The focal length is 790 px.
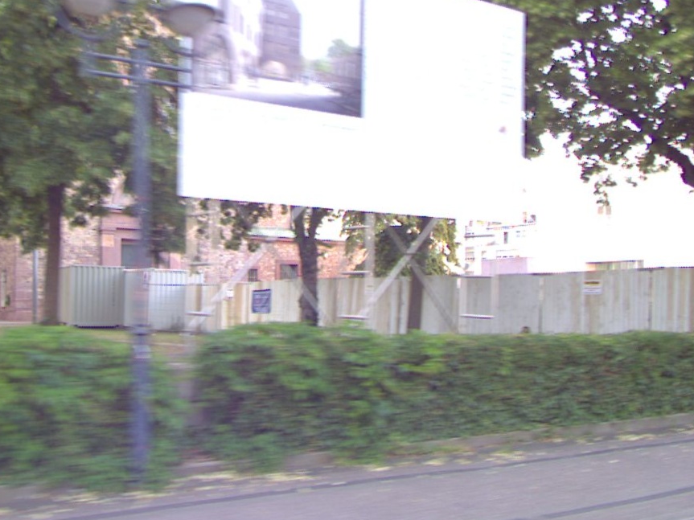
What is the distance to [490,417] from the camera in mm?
8419

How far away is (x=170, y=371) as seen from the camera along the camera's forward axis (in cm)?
637

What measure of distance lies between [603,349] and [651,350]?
2.88ft

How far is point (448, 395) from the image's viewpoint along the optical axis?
807 cm

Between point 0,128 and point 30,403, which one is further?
point 0,128

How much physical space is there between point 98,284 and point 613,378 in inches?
1089

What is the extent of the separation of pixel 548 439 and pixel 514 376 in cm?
71

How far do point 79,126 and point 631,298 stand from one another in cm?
1163

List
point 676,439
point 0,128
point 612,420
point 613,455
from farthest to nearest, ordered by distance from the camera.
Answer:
point 0,128 → point 612,420 → point 676,439 → point 613,455

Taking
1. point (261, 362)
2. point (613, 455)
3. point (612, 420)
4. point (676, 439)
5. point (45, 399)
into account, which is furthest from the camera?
point (612, 420)

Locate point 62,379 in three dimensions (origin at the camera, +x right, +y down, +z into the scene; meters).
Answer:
(-2.07, 0.83, 5.51)

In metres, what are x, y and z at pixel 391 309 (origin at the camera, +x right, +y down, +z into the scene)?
(1.18, 1.35, 22.77)

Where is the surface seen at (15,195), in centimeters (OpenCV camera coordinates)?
(-668, -126, 1525)

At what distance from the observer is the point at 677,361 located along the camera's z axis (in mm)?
10428

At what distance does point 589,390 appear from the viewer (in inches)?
369

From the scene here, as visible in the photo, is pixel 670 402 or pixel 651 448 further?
pixel 670 402

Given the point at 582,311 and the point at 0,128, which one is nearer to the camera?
the point at 0,128

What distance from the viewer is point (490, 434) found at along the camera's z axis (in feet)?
27.3

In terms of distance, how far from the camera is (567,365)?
910cm

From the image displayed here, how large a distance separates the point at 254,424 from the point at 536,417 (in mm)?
3456

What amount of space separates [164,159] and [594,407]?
6666 mm

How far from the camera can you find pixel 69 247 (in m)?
45.7

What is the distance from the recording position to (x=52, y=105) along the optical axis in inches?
493
